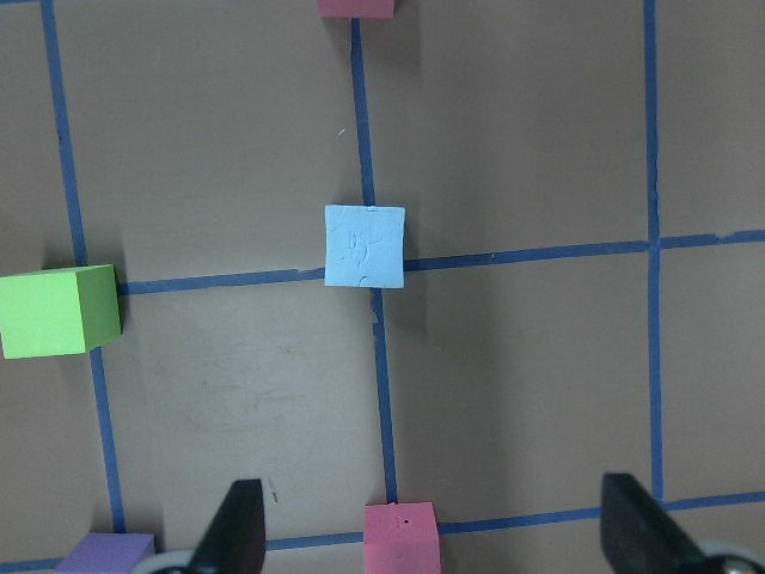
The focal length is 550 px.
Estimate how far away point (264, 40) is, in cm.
44.8
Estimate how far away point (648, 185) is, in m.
0.471
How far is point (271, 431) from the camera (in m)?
0.485
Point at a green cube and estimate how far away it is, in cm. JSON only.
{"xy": [56, 311], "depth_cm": 40.7}
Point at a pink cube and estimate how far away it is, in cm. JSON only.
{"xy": [399, 531], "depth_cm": 45.5}
